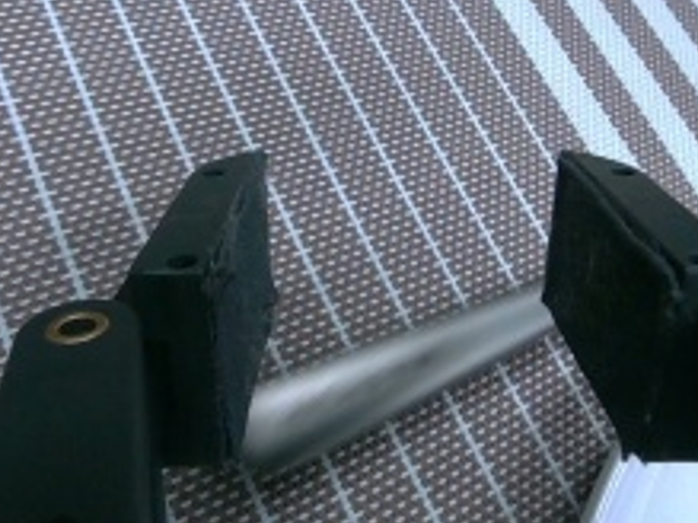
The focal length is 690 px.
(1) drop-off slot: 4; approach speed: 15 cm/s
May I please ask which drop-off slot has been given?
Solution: Slot 4
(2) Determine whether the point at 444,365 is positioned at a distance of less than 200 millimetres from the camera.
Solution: yes
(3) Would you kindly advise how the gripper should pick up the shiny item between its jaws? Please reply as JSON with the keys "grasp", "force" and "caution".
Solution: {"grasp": "close the jaws across its narrow side", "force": "gentle but firm", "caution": "the smooth surface may slip or turn"}
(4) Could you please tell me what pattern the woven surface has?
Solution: Pale stripes on a brown weave
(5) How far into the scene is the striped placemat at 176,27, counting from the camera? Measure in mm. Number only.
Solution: 145
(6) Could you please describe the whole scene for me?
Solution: Two dark gripper jaws reach in from the left and right over a woven surface. A long, smooth, silvery object lies diagonally between them, slightly blurred. Part of a white object shows in the bottom right corner.
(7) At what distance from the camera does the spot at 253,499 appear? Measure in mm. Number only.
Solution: 115
